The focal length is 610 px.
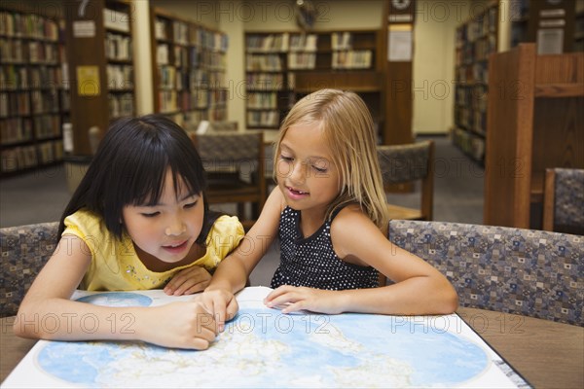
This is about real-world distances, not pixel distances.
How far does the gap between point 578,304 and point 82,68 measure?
4867mm

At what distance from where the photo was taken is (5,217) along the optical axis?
496cm

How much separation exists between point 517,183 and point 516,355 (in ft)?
5.94

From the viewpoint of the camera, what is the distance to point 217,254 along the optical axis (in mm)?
1266

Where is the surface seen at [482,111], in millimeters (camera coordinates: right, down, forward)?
(2638, -1154, 8422)

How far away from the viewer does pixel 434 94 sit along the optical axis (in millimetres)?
12359

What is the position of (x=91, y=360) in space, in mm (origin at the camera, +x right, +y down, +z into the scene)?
(-264, 218, 799)

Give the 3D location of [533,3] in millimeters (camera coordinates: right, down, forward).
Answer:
(2522, -1994, 6332)

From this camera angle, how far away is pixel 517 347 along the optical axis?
87 cm

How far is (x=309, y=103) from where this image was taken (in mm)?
1228

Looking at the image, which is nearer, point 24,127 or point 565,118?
point 565,118

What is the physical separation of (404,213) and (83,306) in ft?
8.02

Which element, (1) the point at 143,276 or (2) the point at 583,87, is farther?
(2) the point at 583,87

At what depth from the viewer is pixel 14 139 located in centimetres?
746

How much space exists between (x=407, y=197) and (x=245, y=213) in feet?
5.87

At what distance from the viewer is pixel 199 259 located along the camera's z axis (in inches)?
48.7

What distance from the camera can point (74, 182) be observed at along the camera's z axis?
4770 mm

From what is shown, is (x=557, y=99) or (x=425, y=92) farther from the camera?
(x=425, y=92)

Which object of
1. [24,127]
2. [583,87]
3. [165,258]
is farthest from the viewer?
[24,127]

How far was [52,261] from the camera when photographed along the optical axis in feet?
3.36

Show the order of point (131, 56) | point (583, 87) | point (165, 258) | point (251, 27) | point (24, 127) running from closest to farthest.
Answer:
point (165, 258) → point (583, 87) → point (131, 56) → point (24, 127) → point (251, 27)

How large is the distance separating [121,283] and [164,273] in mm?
89

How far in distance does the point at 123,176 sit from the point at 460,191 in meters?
5.43
